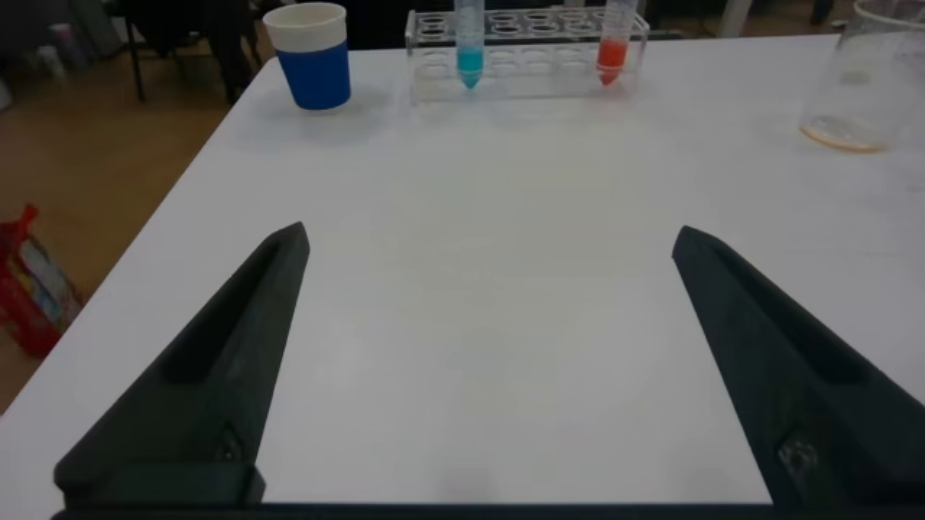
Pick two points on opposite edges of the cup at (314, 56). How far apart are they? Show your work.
Physical size ≈ 6.5 cm
Edges: (278, 59), (348, 55)
Size in pixels = √((348 - 278)² + (59 - 55)²) = 70 px
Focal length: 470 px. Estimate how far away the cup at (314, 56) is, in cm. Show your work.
Distance = focal length × physical size / size in pixels = 470 × 6.5 / 70 = 43.6 cm
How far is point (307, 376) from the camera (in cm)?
25.8
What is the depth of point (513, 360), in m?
0.261
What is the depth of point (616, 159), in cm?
40.8
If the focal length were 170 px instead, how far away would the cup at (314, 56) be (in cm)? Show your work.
Distance = focal length × physical size / size in pixels = 170 × 6.5 / 70 = 15.8 cm
